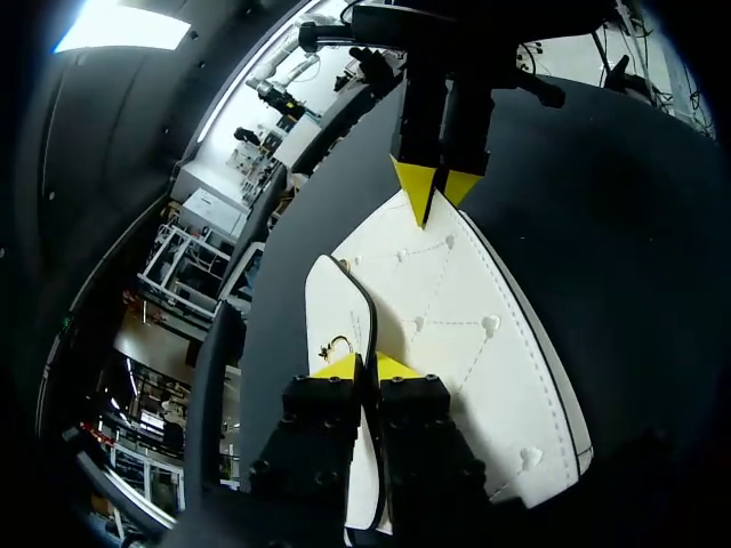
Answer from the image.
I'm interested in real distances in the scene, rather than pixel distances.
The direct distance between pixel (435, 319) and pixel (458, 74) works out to 0.128 meters.
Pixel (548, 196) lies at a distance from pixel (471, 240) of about 0.091 meters.
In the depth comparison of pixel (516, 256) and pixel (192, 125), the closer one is pixel (516, 256).
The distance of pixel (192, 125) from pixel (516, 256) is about 6.109 meters.
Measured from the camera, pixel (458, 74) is 0.085 meters away.
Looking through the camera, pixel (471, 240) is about 0.104 meters away.
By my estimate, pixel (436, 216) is 0.128 meters from the camera.
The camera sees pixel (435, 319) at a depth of 0.116 meters.
